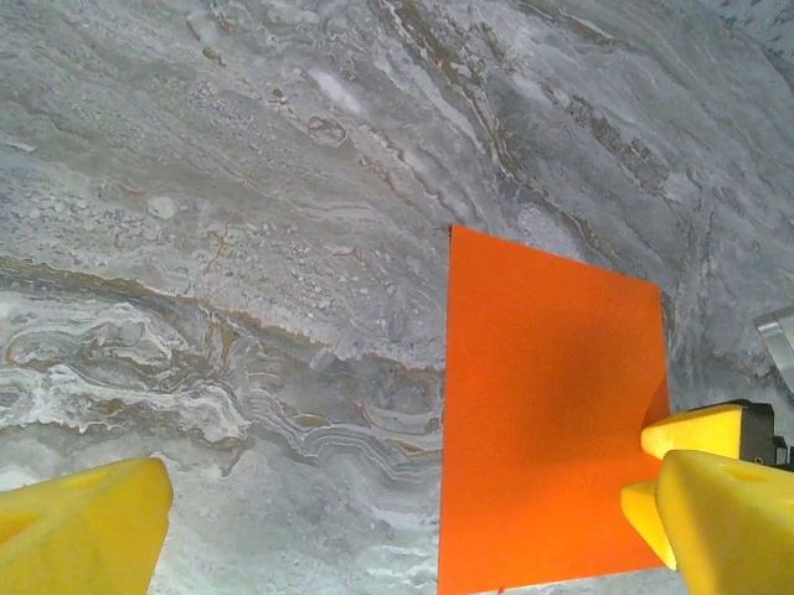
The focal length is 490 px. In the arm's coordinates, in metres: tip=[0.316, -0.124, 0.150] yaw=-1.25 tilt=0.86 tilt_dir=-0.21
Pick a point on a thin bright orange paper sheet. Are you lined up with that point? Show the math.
Thin bright orange paper sheet: pixel (555, 340)
Where the gripper would land, going straight down: (249, 453)
Gap right in the picture ≈ 0.186 m
Gap up in the picture ≈ 0.065 m
Picture right, in the arm's axes = (cos(yaw), sin(yaw)) = (cos(-1.25), sin(-1.25)) = (0.315, -0.949)
Picture up, in the arm's axes = (-sin(yaw), cos(yaw)) = (0.949, 0.315)
Move = gap right * picture right + gap up * picture up = 0.186 * (0.315, -0.949) + 0.065 * (0.949, 0.315) = (0.120, -0.156) m
New position = tip + move = (0.316, -0.124) + (0.120, -0.156) = (0.436, -0.280) m
Length of the move = sqrt(0.120^2 + (-0.156)^2) = 0.197 m
Lined up (within 0.02 m)? 0.197 >= 0.02, so no
